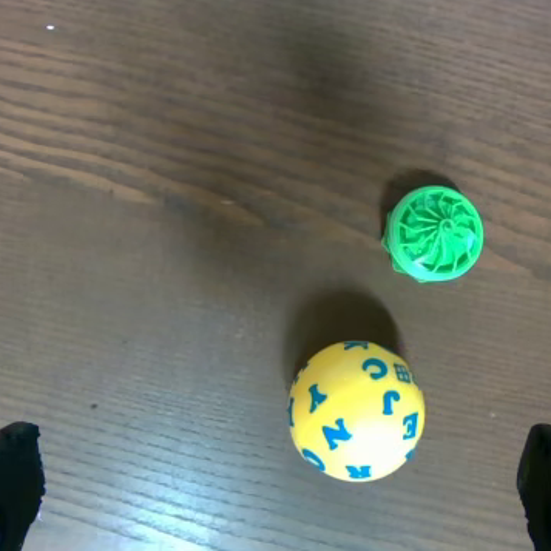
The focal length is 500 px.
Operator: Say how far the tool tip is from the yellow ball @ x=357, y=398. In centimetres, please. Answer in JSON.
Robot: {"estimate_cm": 13.1}
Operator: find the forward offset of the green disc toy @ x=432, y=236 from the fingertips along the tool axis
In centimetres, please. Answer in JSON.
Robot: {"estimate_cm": 17.6}
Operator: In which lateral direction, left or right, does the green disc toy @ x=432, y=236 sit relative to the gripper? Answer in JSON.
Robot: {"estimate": "right"}
